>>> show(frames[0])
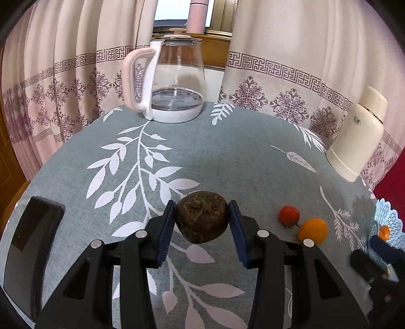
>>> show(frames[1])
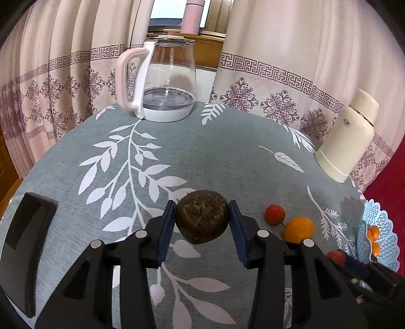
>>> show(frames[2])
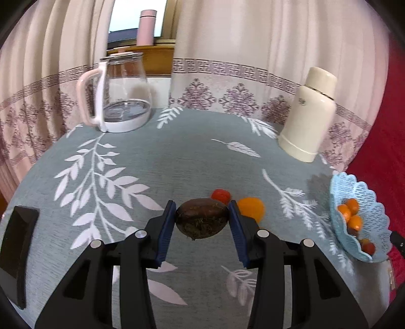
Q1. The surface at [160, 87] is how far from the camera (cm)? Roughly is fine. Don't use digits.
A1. fifty-one centimetres

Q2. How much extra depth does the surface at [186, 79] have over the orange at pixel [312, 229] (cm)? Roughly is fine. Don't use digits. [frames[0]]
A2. sixteen centimetres

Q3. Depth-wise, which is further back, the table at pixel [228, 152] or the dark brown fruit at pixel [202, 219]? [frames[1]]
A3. the table

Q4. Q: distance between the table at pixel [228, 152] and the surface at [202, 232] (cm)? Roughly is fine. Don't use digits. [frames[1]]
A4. nineteen centimetres

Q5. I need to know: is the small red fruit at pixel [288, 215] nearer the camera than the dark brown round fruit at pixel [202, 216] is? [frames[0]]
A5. no

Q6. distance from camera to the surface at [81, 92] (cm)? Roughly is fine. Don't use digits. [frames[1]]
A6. forty-four centimetres

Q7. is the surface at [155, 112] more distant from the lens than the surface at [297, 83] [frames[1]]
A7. no

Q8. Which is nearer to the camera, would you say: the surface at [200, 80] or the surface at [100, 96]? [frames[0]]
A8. the surface at [200, 80]

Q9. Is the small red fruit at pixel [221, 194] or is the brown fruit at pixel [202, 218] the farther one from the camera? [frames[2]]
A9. the small red fruit

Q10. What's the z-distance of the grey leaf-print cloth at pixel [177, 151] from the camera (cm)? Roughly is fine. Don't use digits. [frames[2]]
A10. twenty-nine centimetres

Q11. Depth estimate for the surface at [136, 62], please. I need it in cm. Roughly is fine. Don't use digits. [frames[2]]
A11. twenty-eight centimetres

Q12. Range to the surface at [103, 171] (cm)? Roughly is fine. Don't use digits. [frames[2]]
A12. twenty-two centimetres

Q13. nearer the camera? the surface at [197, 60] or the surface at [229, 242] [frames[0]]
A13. the surface at [229, 242]

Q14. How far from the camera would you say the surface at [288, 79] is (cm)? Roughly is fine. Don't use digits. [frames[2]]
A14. forty-six centimetres

